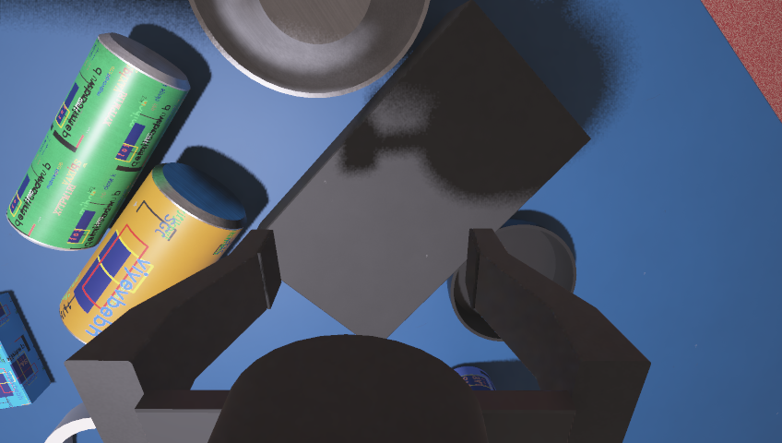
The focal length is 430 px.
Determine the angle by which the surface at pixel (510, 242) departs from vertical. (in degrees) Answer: 90°
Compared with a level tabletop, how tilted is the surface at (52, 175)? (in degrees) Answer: 13°
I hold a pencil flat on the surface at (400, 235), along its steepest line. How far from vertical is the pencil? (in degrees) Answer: 90°
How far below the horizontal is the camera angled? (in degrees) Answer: 70°
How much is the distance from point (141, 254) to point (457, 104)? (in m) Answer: 0.21 metres
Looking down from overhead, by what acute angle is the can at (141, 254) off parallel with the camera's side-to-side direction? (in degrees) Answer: 50°
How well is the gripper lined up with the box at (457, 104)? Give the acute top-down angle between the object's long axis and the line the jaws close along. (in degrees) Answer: 46°
